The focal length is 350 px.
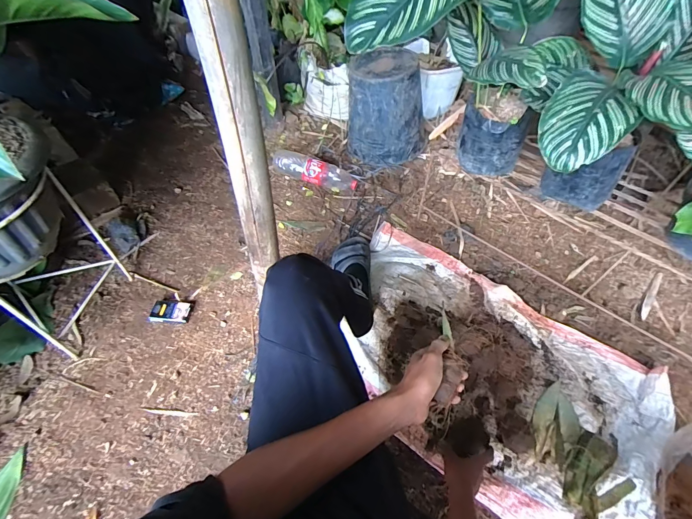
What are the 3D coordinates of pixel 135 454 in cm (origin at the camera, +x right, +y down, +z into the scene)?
(-44.2, 40.9, 74.3)

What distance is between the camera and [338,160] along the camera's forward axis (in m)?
1.440

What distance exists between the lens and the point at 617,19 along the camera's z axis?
2.020 ft

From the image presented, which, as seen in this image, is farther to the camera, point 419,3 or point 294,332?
point 419,3

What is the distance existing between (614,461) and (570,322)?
339 mm

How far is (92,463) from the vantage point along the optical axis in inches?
28.55

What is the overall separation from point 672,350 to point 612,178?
50.2 centimetres

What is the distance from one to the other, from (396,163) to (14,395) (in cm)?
130.3

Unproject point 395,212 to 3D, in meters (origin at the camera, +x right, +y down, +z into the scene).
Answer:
(0.170, -0.163, 1.227)

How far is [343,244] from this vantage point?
1.113 meters

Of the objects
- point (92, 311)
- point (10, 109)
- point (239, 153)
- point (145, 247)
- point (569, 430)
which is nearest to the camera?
point (239, 153)

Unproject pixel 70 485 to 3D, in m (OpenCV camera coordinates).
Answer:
(-0.543, 0.447, 0.698)

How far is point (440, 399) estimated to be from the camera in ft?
1.542

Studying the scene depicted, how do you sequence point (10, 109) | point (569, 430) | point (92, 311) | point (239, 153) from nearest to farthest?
point (239, 153) < point (569, 430) < point (92, 311) < point (10, 109)

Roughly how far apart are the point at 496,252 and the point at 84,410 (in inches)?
45.58

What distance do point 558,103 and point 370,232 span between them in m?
0.670

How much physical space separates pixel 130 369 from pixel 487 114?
3.380 ft

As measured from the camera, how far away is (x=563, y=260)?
110.3cm

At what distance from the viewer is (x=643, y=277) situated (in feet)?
3.453

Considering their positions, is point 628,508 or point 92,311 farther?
point 92,311

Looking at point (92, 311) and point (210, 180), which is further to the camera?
point (210, 180)

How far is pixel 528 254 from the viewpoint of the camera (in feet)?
3.643

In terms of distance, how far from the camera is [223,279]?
3.419 ft
